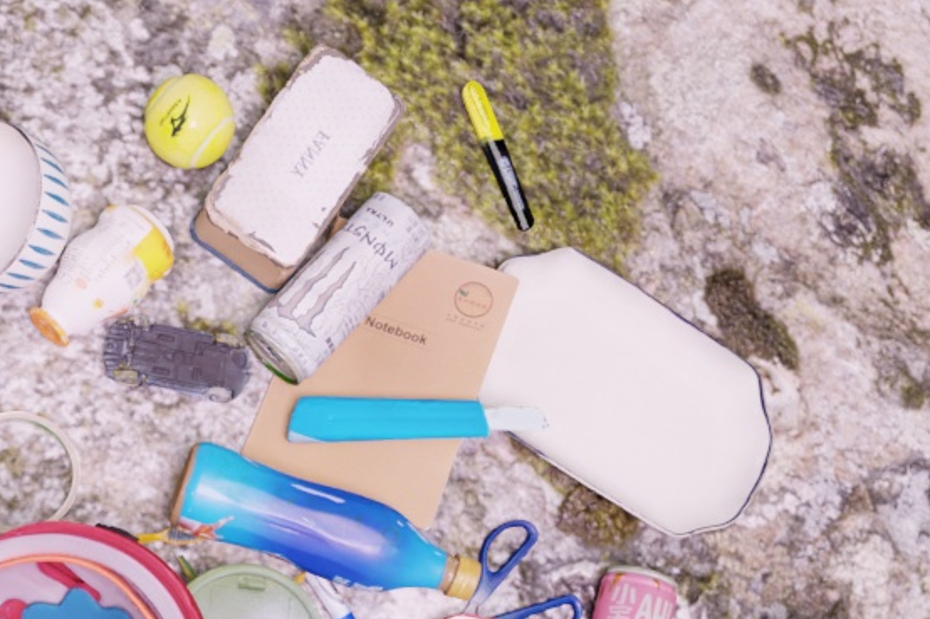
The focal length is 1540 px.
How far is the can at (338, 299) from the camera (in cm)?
110.7
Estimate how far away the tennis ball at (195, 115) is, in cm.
110.6
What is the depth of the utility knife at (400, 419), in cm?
110.2
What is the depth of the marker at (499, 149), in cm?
119.9
